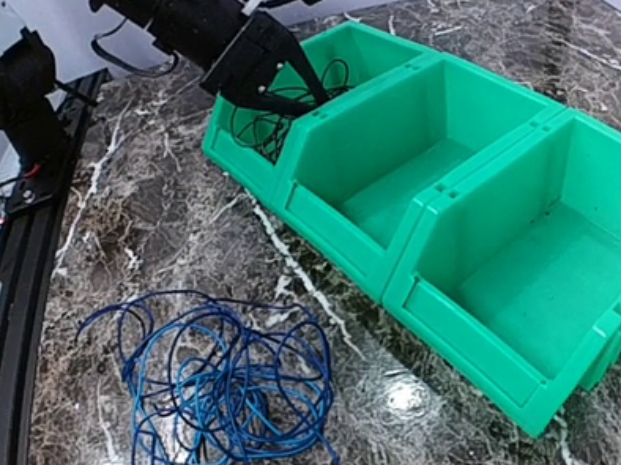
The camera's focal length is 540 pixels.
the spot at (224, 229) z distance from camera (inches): 17.0
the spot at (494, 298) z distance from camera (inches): 12.9
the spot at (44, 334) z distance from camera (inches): 15.5
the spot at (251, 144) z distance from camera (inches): 18.5
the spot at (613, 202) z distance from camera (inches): 12.9
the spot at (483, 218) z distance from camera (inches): 12.4
